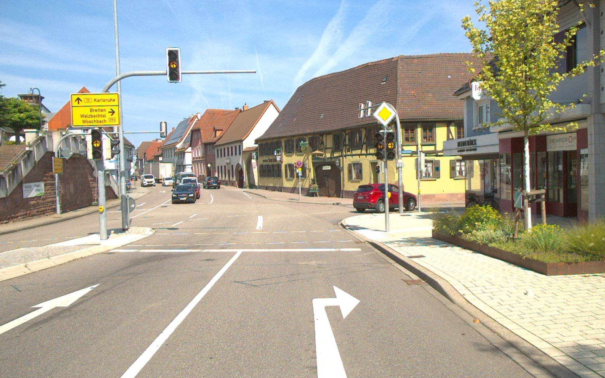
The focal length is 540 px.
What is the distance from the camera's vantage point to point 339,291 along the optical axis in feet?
26.4

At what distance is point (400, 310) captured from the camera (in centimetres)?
692

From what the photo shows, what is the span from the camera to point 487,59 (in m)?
11.0

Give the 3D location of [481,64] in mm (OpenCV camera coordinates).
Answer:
(3828, -2542, 11476)

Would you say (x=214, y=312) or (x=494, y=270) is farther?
(x=494, y=270)

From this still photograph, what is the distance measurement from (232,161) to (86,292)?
233 feet

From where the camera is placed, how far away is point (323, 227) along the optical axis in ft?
71.2

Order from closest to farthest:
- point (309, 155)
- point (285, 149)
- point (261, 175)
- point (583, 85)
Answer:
point (583, 85), point (309, 155), point (285, 149), point (261, 175)

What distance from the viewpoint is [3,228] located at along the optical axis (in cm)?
2628

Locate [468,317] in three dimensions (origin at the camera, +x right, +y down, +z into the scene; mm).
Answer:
(1984, 1474, 6419)

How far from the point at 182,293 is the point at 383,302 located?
3.01 meters

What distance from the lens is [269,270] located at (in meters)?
10.4

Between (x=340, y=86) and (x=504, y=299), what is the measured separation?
161ft

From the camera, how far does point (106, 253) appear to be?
1365cm

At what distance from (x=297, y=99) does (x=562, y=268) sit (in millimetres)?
55490

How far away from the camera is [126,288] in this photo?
8.68 metres

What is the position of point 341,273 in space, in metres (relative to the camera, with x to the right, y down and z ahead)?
(0.72, 1.49, 9.99)

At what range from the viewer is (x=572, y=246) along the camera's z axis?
29.4 feet

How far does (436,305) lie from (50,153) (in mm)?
33687

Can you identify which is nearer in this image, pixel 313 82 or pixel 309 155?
pixel 309 155

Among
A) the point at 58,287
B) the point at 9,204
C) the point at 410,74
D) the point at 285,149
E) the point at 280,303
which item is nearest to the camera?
the point at 280,303

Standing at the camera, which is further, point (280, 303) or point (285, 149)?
point (285, 149)

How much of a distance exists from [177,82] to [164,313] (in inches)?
484
